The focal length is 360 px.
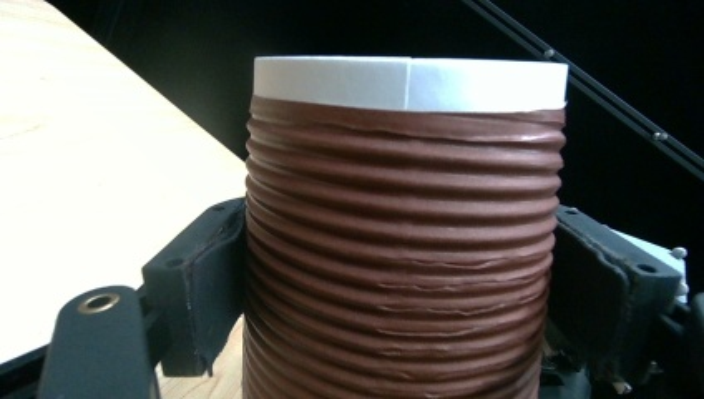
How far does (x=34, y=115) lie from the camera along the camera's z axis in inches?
10.95

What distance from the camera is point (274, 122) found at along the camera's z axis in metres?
0.065

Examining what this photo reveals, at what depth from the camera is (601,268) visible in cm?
6.8

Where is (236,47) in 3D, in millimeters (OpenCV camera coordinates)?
(-372, -495, 1170)

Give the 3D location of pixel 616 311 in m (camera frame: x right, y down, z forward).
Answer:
(0.048, 0.021, 0.065)

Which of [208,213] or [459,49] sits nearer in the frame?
[208,213]

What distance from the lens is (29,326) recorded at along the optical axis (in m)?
0.171

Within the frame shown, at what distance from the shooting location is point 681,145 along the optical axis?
849mm

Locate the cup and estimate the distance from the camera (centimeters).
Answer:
[405,241], 5.6 centimeters

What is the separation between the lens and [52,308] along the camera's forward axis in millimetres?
183

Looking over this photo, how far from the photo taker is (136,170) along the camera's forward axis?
30.0 cm

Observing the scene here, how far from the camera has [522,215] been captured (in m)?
0.060

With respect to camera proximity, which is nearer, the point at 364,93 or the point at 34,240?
the point at 364,93

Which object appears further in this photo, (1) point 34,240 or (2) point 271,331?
(1) point 34,240

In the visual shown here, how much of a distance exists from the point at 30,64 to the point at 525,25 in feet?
3.345

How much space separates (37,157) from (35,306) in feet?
0.411

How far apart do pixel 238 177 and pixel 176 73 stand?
1.051 metres

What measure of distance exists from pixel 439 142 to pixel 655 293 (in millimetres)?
48
